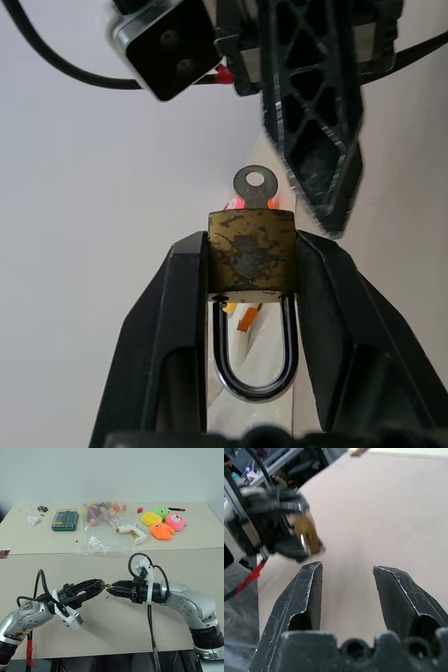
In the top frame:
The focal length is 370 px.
### What's the depth to the brass padlock @ (250, 249) in centimeters?
9.2

### What distance is pixel (233, 249) from the camera at in centimeters?
9.3

### depth of pixel (339, 323)
Measure in centimeters.
6.4

